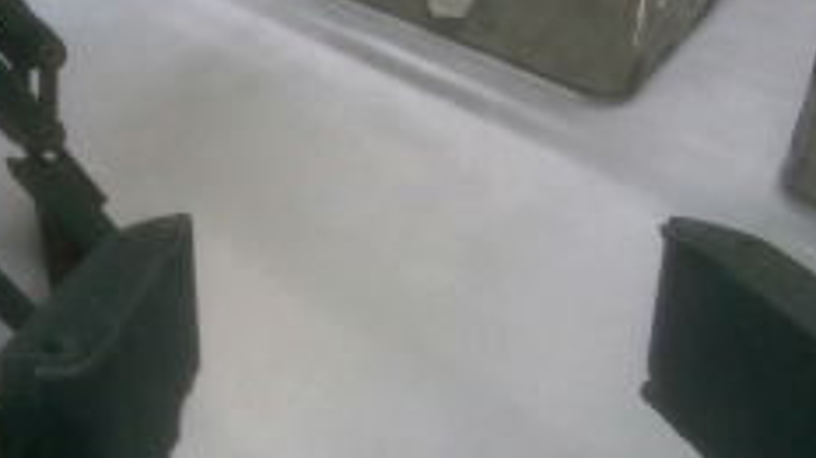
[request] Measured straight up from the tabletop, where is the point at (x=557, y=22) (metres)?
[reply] 0.03
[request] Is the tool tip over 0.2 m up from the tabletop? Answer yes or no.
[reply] No.
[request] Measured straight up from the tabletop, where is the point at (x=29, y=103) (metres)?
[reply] 0.06
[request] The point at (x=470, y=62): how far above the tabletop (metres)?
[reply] 0.00
